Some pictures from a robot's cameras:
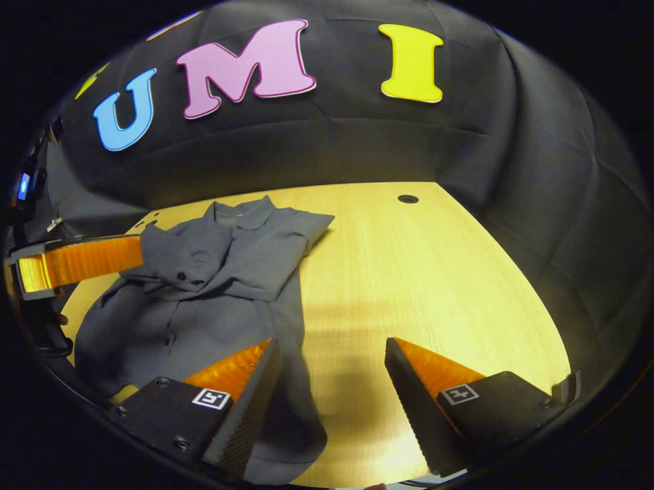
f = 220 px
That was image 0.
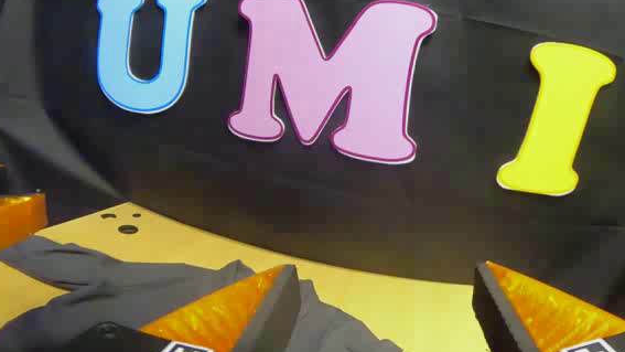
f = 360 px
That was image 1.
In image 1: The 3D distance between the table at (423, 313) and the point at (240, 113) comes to 0.550 m.
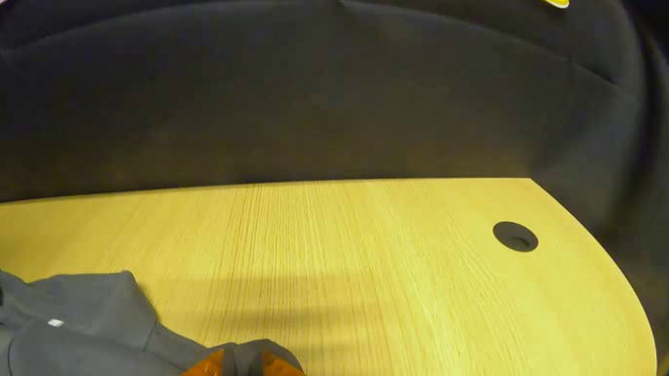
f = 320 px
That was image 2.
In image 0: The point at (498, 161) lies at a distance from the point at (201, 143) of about 0.903 m.
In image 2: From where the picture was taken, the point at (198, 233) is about 0.280 m away.
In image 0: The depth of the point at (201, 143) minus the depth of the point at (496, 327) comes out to 0.298 m.
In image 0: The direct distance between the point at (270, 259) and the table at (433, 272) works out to 0.244 m.
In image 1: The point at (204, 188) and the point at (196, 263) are 0.191 m apart.
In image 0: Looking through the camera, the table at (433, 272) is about 0.295 m away.
